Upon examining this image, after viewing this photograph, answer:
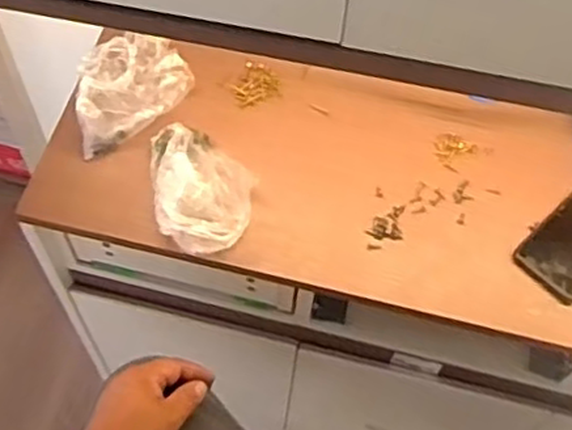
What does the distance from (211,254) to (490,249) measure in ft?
1.02

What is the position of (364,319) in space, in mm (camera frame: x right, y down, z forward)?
(103, 138, 1032)

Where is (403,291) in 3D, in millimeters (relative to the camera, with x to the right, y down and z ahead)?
(127, 82, 842)

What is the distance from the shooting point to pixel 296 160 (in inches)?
36.15

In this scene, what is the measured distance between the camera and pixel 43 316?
2100 millimetres

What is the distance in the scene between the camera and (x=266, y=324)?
3.398 ft

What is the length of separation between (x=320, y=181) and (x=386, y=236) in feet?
0.34

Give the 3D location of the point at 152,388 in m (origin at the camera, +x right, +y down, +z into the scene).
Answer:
(-0.130, 0.168, 0.740)

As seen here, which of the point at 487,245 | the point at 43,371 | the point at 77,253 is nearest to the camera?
the point at 487,245

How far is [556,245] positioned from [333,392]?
23.26 inches

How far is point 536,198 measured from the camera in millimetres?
893

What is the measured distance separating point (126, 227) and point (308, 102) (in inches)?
11.01

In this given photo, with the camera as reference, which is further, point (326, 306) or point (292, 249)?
point (326, 306)

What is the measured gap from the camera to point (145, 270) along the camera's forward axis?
100.8cm

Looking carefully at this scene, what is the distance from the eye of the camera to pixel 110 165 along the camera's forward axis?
93.7 centimetres

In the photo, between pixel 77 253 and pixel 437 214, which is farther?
pixel 77 253

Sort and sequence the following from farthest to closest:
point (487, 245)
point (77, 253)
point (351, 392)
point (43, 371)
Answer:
point (43, 371) → point (351, 392) → point (77, 253) → point (487, 245)

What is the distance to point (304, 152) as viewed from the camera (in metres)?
0.93

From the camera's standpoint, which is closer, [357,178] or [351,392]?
[357,178]

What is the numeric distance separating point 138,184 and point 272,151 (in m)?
0.18

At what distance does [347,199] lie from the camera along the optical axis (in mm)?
892

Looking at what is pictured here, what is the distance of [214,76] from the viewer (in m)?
0.96

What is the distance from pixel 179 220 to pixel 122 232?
12.6cm
